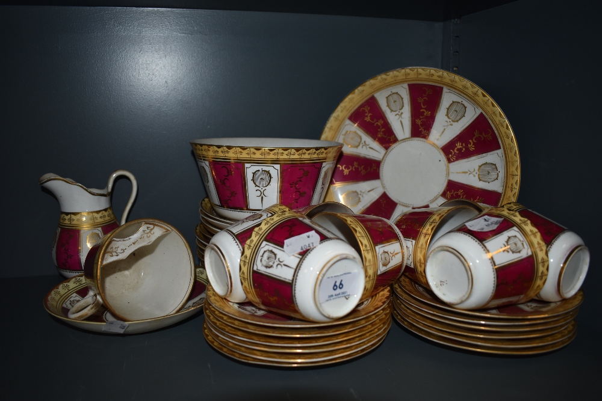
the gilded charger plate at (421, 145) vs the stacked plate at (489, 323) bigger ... The gilded charger plate.
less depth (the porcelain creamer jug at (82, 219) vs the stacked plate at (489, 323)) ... The stacked plate.
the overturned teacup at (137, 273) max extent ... 13.3 centimetres.
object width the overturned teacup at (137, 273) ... 9.5 centimetres.
